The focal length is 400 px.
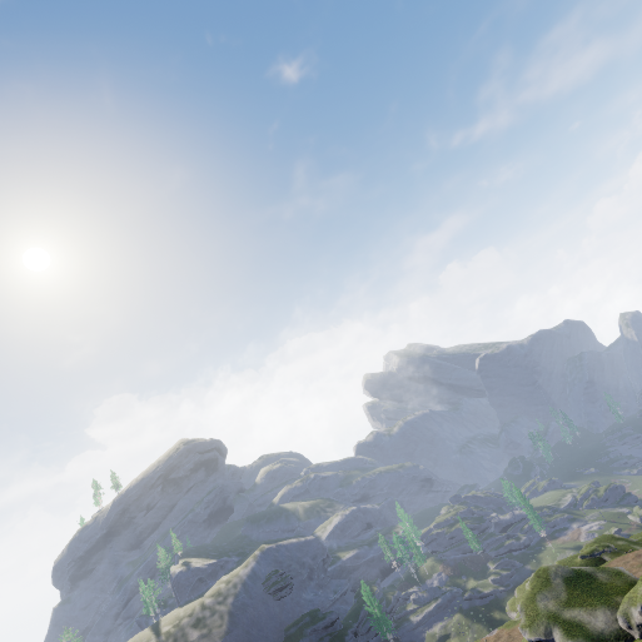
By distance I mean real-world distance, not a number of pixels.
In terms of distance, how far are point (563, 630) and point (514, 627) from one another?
1888 cm

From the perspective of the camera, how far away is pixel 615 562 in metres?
48.0

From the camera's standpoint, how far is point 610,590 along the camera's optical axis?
31848 mm

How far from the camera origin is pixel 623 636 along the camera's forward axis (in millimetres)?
28678

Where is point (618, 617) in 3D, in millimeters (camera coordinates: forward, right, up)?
(29276, 20468, -20482)

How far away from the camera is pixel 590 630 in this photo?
29.8 meters

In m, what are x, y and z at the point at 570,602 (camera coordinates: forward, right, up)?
(32.03, 18.81, -21.41)

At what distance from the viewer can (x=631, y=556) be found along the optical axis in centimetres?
4795

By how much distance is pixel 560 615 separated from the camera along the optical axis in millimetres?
31475

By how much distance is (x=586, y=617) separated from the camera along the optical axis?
30.6 meters

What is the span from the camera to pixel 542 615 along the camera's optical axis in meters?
31.9

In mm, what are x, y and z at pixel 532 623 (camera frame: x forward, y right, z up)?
(31909, 15934, -23024)

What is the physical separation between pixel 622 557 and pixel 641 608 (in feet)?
84.5

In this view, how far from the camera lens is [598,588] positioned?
3217cm
